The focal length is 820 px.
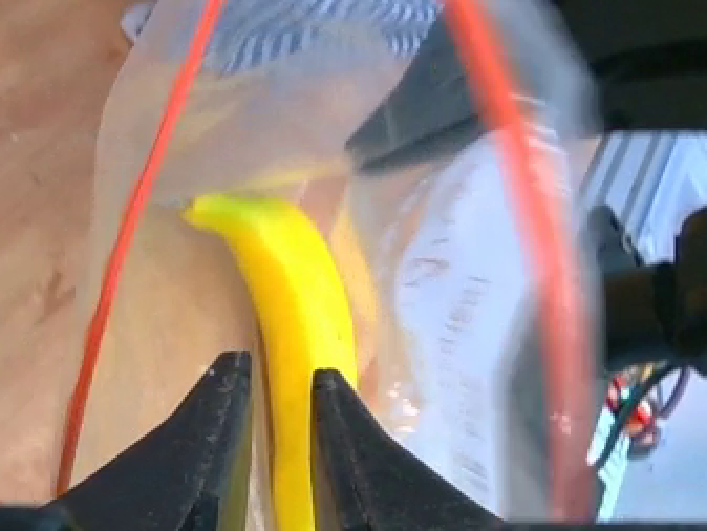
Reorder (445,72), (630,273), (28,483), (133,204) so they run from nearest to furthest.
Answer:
1. (445,72)
2. (28,483)
3. (133,204)
4. (630,273)

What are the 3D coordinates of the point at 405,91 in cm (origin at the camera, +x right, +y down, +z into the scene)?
(1.6, -5.4, 25.5)

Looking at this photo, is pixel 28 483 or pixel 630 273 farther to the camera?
pixel 630 273

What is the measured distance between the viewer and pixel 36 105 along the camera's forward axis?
31.5 cm

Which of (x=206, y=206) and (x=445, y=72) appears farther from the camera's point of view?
(x=206, y=206)

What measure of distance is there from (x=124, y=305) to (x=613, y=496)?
0.36m

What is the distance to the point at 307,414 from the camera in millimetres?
328

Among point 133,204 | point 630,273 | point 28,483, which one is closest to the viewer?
point 28,483

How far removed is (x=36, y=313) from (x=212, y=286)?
8.3 cm

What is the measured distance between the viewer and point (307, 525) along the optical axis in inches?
13.38

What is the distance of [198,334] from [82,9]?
0.484ft

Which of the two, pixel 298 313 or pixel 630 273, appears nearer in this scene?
pixel 298 313

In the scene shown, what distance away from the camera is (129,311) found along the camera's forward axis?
324 mm

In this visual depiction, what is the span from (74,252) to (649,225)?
0.49 meters

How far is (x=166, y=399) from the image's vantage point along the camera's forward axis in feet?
1.07

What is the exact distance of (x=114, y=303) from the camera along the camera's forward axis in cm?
32.0

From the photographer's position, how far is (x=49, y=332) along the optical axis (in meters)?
0.30

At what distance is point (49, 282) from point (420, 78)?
158 millimetres

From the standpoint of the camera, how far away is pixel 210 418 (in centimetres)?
10.6

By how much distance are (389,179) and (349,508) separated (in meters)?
0.19

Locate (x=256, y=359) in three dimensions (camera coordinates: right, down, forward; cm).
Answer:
(-4.3, 4.2, 36.2)

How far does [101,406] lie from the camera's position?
12.07 inches

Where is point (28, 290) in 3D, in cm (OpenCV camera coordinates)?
(-12.1, 0.9, 29.6)
